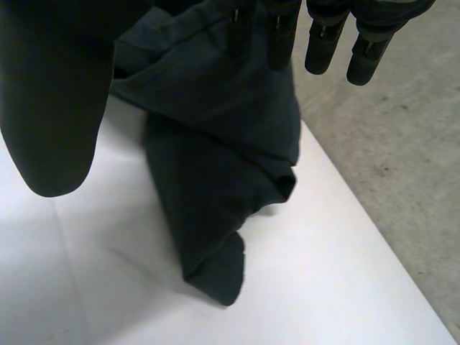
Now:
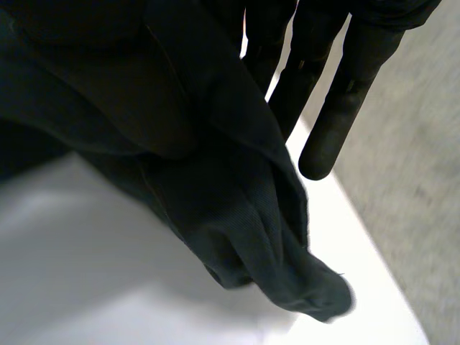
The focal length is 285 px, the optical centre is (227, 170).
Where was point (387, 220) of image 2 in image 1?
[448, 288]
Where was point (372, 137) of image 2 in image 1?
[421, 203]
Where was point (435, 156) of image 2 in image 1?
out of view
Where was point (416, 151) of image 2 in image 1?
out of view
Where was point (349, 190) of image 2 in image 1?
[402, 255]
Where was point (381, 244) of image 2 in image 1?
[444, 313]
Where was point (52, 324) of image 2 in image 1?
out of view
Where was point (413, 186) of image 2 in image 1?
out of view
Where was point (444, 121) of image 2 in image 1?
out of view
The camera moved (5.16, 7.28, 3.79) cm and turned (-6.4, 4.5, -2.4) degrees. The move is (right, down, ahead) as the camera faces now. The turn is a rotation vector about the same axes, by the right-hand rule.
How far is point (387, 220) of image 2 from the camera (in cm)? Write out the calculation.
Match in image 1: (448, 288)
Lens distortion: small
Corrected for the turn = (448, 288) rotated by (6.4, -4.5, 2.4) degrees = (403, 255)
Disparity in y = 255 - 220 = 35 px
Pixels from centre = 255 - 170 = 85 px
Depth = (focal length · move down - pixels from centre · move ahead) / disparity = (285 · 7.28 - 85 · 3.79) / 35 = (2074.8 - 322.15) / 35 = 1752.65 / 35 = 50.1 cm
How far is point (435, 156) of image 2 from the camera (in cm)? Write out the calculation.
Match in image 1: out of view, so can't triangulate
Estimated depth ≈ 44.5 cm
